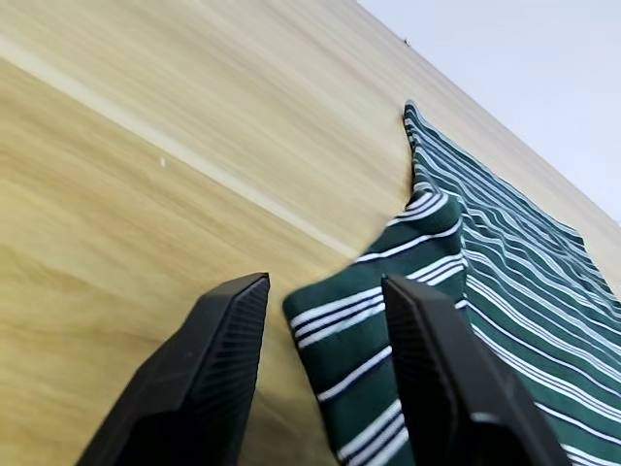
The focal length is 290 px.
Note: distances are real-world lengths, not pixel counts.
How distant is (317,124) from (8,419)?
202mm

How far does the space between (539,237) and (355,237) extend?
0.266 metres

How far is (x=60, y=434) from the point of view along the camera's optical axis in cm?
5.9

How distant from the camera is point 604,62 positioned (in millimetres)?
622

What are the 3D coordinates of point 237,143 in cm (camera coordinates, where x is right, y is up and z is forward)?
(-3.9, 5.3, 14.5)

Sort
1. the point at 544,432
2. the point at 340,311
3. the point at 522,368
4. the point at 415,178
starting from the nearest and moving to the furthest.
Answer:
the point at 544,432 → the point at 340,311 → the point at 522,368 → the point at 415,178

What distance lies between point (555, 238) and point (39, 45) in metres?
0.459

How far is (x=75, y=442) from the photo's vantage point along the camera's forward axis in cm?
6.0

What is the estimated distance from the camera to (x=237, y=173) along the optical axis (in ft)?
0.436

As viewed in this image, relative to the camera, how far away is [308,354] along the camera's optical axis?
99mm

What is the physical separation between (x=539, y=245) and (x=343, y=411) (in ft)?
0.966

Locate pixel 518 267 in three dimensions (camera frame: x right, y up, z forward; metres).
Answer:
(0.157, -0.013, 0.227)

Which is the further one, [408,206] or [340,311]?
[408,206]

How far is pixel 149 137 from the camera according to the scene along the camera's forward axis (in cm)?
11.7

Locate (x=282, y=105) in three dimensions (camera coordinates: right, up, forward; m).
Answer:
(-0.021, 0.096, 0.194)

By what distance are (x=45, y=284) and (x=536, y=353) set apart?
22.4 centimetres

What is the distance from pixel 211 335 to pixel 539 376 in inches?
7.11

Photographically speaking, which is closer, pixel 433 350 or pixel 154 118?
pixel 433 350

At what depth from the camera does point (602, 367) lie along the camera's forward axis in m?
0.207

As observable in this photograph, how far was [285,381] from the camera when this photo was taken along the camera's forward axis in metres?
0.092

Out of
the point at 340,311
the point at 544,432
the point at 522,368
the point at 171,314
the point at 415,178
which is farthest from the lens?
the point at 415,178

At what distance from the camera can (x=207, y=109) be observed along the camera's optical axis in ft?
0.484
